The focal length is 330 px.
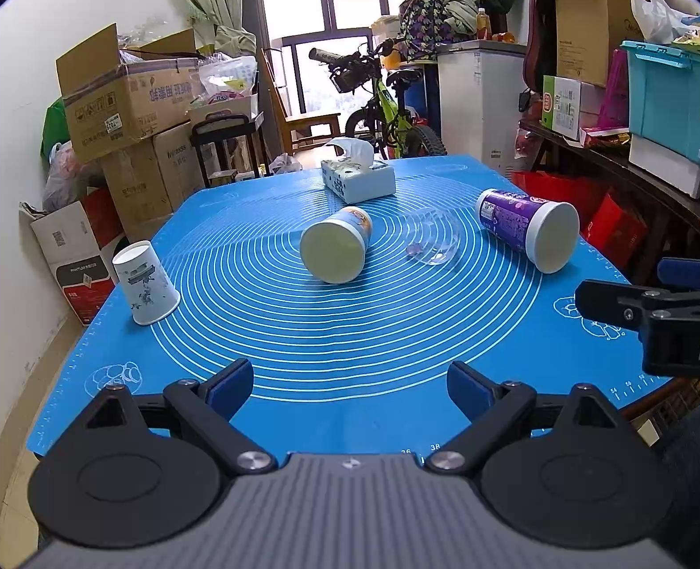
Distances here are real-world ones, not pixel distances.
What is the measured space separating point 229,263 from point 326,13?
3.02 meters

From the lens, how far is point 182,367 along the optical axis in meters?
0.26

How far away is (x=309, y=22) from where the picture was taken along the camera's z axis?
2269 millimetres

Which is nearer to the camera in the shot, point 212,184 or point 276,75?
point 212,184

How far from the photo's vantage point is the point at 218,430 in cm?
7.0

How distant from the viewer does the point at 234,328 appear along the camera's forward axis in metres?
0.30

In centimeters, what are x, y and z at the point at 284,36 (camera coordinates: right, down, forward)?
(-58.3, -220.4, 229.6)

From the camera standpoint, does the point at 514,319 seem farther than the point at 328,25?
No

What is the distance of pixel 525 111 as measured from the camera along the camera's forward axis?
1.16 m

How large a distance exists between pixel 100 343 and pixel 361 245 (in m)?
0.31

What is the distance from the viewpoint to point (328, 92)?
270.7 centimetres

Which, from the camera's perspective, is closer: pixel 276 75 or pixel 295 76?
pixel 276 75

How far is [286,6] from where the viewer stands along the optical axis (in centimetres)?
213.8

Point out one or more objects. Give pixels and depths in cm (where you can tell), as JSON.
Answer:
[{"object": "blue-and-white cup", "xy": [335, 245], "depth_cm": 31.5}, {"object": "white printed cup", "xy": [145, 283], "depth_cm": 29.9}, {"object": "clear plastic cup", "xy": [433, 242]}, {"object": "worktop", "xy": [351, 349], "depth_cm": 26.4}]

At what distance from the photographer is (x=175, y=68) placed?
75.6 centimetres

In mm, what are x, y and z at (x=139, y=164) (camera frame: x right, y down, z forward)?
(-599, -339, 754)

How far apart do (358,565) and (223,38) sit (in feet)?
6.58

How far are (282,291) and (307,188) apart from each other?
12.27 inches
